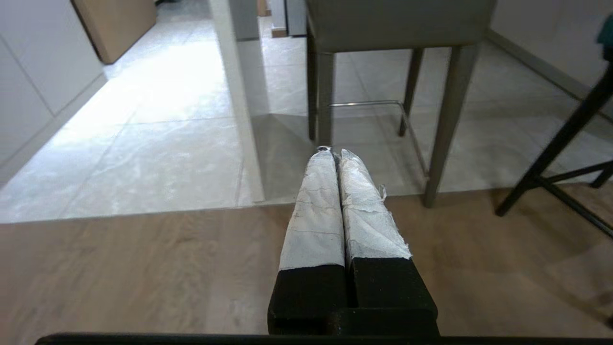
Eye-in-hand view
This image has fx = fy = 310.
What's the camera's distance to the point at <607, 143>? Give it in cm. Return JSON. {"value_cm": 126.0}
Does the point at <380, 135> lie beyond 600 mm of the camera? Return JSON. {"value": true}
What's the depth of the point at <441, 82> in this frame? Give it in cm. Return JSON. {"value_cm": 170.8}
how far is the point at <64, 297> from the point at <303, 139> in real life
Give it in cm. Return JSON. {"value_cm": 96.8}
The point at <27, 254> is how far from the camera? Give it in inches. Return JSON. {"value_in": 38.0}
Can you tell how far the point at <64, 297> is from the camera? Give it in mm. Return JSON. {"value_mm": 851}
